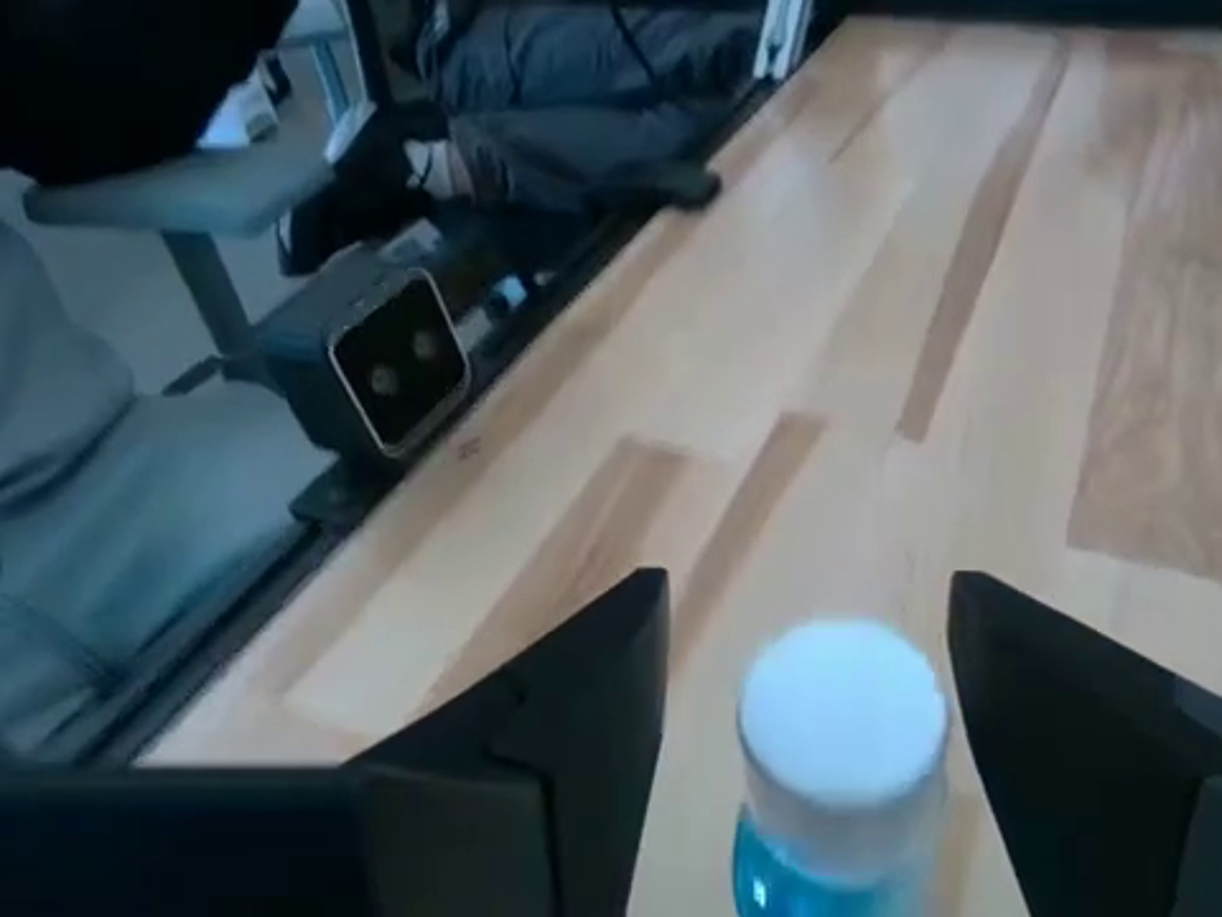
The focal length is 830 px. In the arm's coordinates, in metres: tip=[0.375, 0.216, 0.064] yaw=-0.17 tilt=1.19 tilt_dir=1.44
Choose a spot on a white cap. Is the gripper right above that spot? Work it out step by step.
White cap: at (846, 719)
Where the gripper would land: (824, 845)
Offset right in the picture ≈ 0.002 m
Offset up in the picture ≈ -0.024 m (as if seen from straight overhead; perspective puts the point's pixel above the landing spot)
Picture right, in the arm's axes = (cos(yaw), sin(yaw)) = (cos(-0.17), sin(-0.17)) = (0.986, -0.169)
Picture up, in the arm's axes = (-sin(yaw), cos(yaw)) = (0.169, 0.986)
Move = offset right × picture right + offset up × picture up = 0.002 × (0.986, -0.169) + (-0.024) × (0.169, 0.986) = (-0.002, -0.024) m
Target = tip + move = (0.375, 0.216) + (-0.002, -0.024) = (0.373, 0.192) m
Length of the move = √((-0.002)² + (-0.024)²) = 0.024 m
Lined up (within 0.02 m)? 0.024 ≥ 0.02, so no
